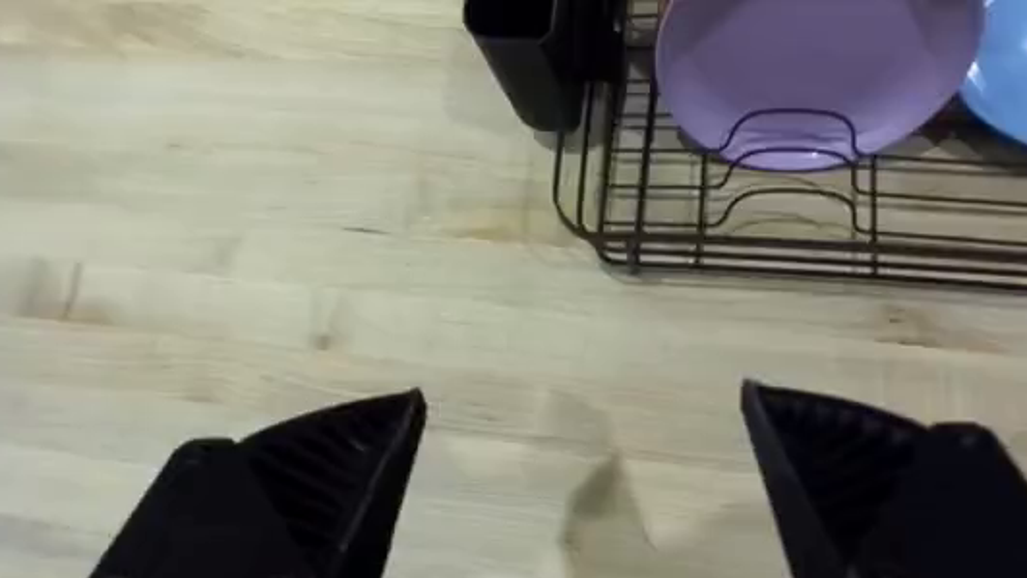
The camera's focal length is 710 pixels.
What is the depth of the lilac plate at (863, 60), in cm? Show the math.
Actual size ~ 17.2 cm
Opposite edges: (660, 85), (958, 85)
Apparent size = 958 - 660 = 298 px
Depth = focal length * actual size / apparent size = 710 * 17.2 / 298 = 41.0 cm
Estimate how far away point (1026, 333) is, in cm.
43.9
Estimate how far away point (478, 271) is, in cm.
48.9
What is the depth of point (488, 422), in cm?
46.0
